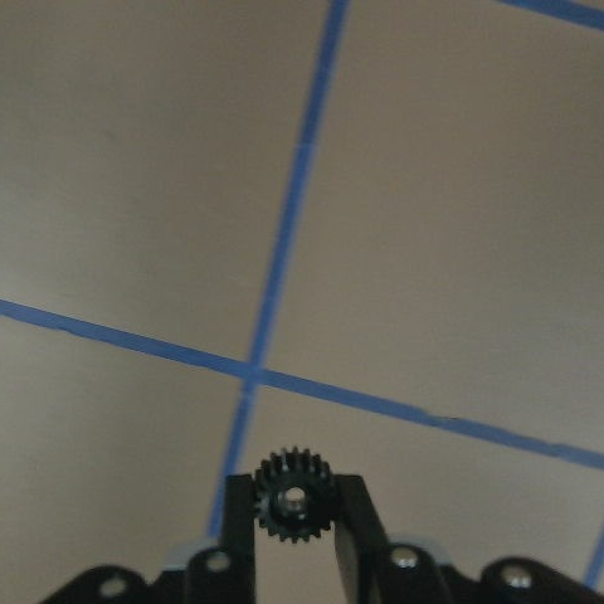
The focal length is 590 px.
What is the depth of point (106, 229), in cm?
34.1
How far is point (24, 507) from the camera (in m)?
0.38
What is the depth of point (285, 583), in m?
0.38
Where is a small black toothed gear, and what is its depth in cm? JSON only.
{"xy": [296, 491], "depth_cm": 14.3}
